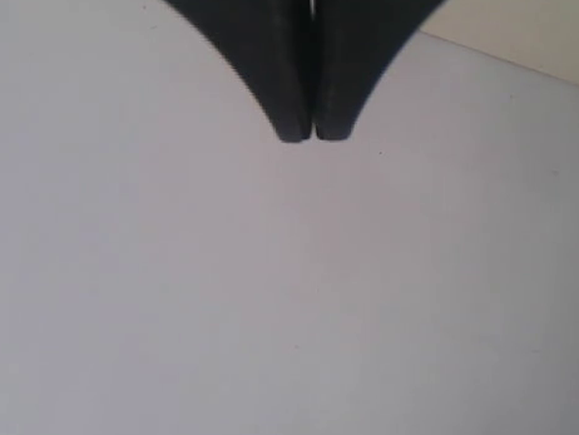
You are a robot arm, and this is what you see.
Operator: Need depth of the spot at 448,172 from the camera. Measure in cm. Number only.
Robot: 78.2
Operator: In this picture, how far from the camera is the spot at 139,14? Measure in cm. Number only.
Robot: 73.7
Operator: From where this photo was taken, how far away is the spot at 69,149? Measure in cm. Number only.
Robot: 69.9
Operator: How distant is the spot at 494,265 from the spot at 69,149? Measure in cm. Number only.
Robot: 52.3
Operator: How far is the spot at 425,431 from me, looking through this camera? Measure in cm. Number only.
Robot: 72.4
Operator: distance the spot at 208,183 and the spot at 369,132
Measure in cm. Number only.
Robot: 20.8
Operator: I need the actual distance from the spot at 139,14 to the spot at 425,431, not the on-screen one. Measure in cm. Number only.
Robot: 59.0
